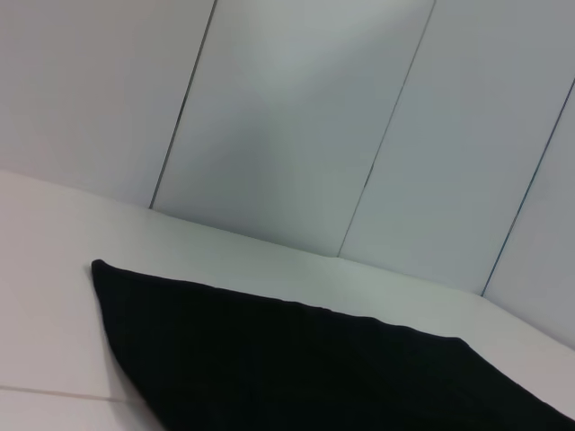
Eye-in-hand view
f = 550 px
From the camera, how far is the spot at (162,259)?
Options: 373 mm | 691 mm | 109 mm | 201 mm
691 mm
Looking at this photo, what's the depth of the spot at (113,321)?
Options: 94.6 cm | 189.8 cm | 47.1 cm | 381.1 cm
47.1 cm
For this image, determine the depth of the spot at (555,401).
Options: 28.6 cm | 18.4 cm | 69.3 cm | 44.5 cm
69.3 cm
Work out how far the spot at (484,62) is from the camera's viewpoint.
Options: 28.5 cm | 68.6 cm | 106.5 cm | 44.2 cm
106.5 cm
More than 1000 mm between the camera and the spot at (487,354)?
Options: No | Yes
No
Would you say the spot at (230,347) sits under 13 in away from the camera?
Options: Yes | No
No
